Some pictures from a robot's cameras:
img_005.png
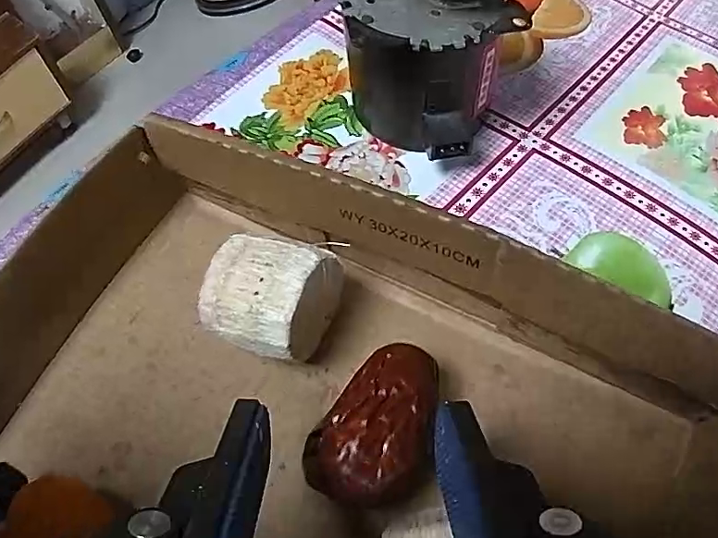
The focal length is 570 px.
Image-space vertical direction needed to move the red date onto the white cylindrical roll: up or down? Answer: Up.
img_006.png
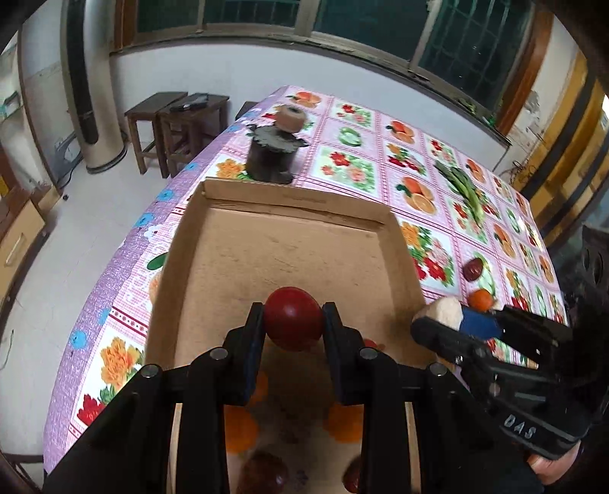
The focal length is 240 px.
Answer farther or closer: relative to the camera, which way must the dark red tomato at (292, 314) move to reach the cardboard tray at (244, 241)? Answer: Farther.
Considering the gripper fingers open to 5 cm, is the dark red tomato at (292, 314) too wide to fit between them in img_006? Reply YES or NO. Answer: NO.
